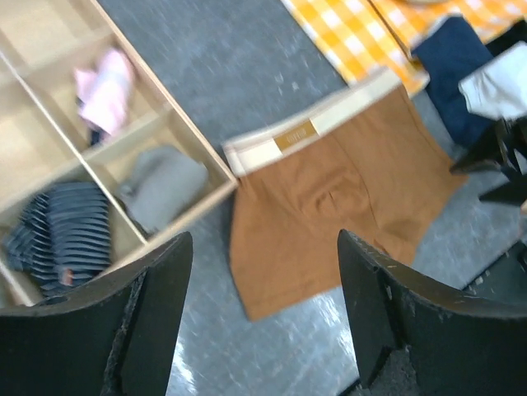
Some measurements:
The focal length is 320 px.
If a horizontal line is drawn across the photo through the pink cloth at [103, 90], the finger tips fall below it.
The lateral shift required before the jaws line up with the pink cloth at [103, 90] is 7 in to the left.
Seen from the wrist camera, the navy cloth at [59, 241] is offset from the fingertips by 8 in to the left.
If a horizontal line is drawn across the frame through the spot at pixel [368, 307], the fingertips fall above it.
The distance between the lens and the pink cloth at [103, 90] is 13 in.
